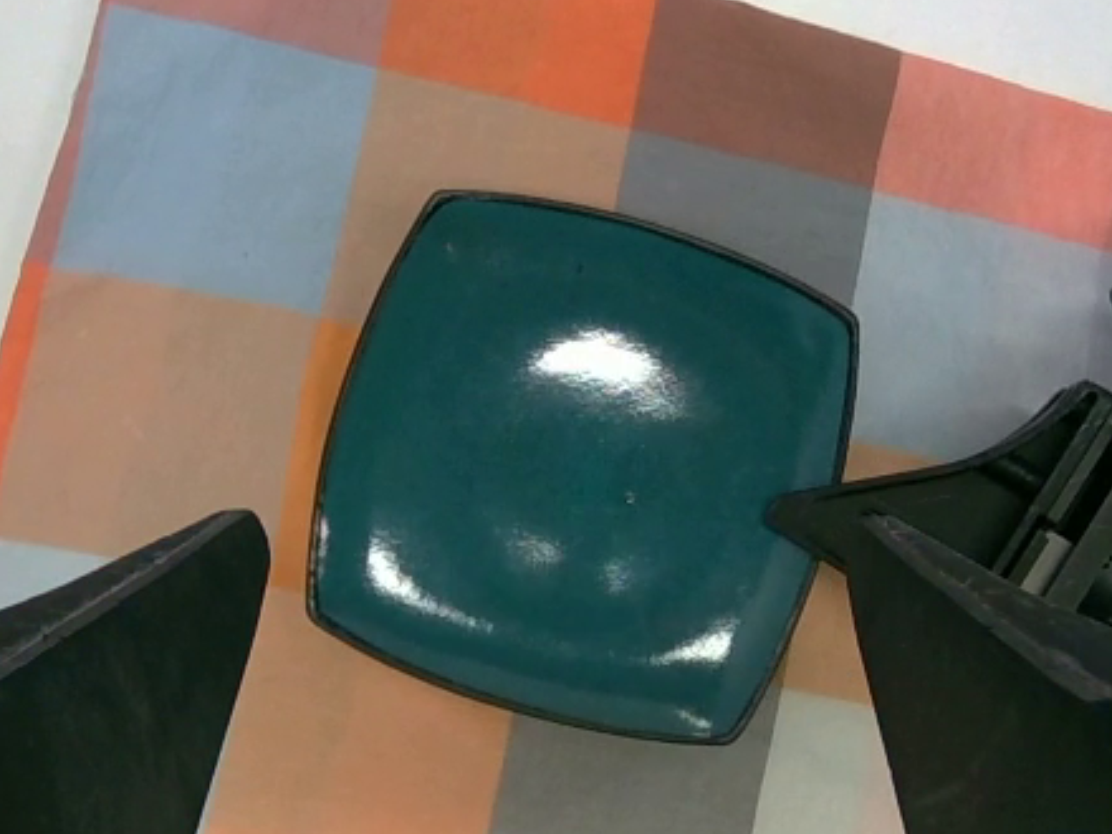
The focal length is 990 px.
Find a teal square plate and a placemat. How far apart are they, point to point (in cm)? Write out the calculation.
Teal square plate: at (585, 392), depth: about 37.1 cm
Placemat: at (314, 56), depth: about 38.8 cm
Difference across the image: about 17.1 cm
Depth difference = 38.8 - 37.1 = 1.7 cm
Total distance = sqrt(difference across the image^2 + depth difference^2) = sqrt(17.1^2 + 1.7^2) = 17.2 cm
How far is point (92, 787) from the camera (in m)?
0.099
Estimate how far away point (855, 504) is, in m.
0.352
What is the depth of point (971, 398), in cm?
40.3
